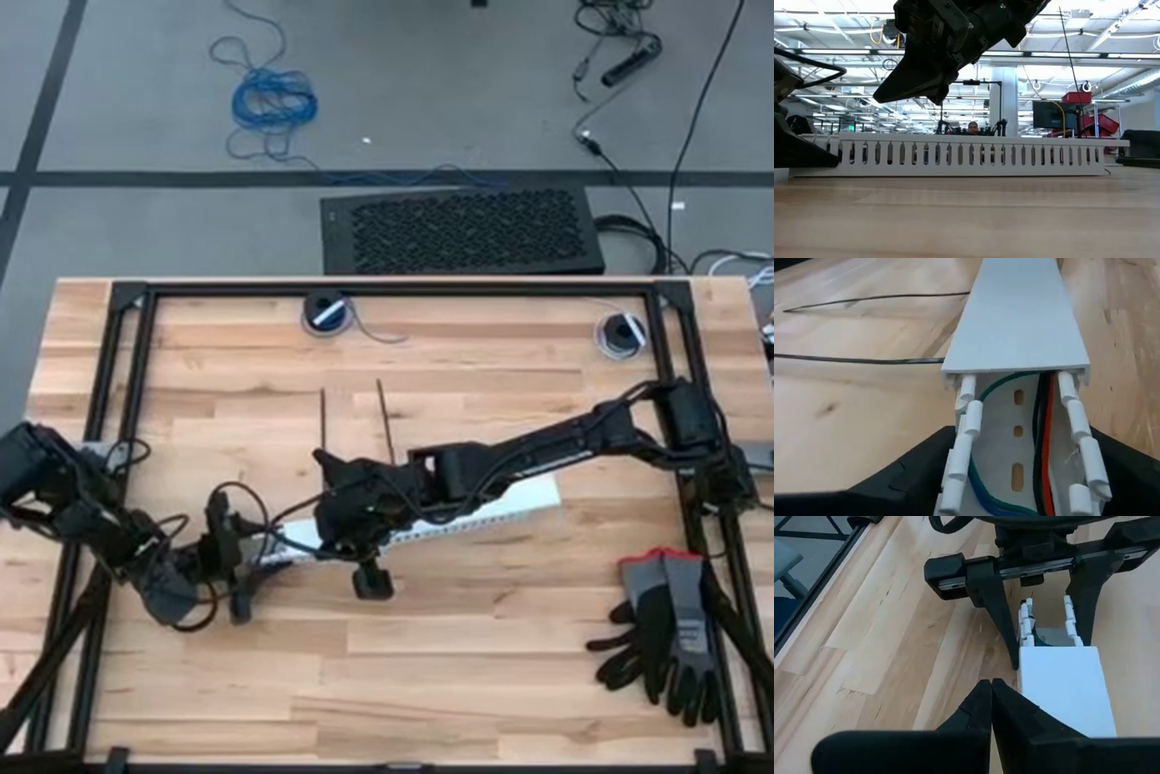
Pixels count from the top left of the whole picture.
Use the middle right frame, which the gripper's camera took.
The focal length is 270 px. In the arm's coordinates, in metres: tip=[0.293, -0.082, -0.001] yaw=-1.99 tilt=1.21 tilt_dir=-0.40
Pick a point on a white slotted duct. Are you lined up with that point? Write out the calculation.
White slotted duct: pixel (1001, 463)
Spot straight below the gripper: (1017, 456)
Offset right in the picture ≈ -0.007 m
Offset up in the picture ≈ -0.003 m
Picture right, in the arm's axes = (cos(yaw), sin(yaw)) = (cos(-1.99), sin(-1.99)) = (-0.407, -0.913)
Picture up, in the arm's axes = (-sin(yaw), cos(yaw)) = (0.913, -0.407)
Move = offset right × picture right + offset up × picture up = -0.007 × (-0.407, -0.913) + (-0.003) × (0.913, -0.407) = (0.000, 0.008) m
Target = tip + move = (0.293, -0.082) + (0.000, 0.008) = (0.293, -0.074) m
Length of the move = √(0.000² + 0.008²) = 0.008 m
Lined up (within 0.02 m)? 0.008 < 0.02, so yes
